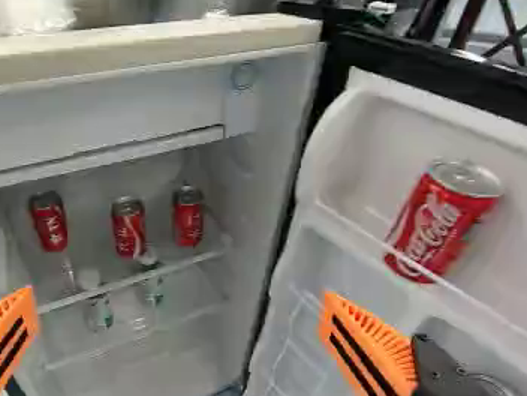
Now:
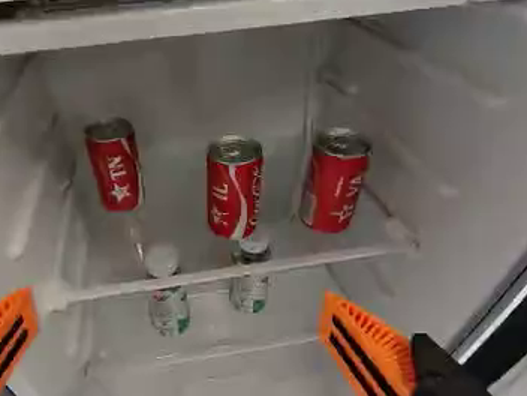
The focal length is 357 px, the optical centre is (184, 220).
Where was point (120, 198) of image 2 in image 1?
[56, 242]
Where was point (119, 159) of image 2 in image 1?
[54, 218]
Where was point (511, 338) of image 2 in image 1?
hidden
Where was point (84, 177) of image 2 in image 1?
[21, 229]
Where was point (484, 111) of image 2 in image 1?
[246, 179]
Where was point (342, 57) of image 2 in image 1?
hidden
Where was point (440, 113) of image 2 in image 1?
[232, 177]
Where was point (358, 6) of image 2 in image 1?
[173, 146]
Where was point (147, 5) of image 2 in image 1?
[74, 158]
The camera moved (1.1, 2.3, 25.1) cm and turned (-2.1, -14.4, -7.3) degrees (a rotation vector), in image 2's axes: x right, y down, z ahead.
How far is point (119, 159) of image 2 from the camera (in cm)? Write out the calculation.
In image 1: (54, 218)
Lens distortion: small
Corrected for the turn = (54, 218) rotated by (2.1, 14.4, 7.3) degrees = (151, 195)
Parallax in y = 195 - 159 = 36 px
Pixels from centre = 195 - 220 = -25 px
Depth = (focal length × move down - pixels from centre × move ahead) / parallax = (357 × 2.3 - (-25) × 25.1) / 36 = (821.1 - (-627.5)) / 36 = 1448.6 / 36 = 40.2 cm
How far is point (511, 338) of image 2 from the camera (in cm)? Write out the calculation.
In image 1: hidden, so can't triangulate
Depth by eye ≈ 30.1 cm
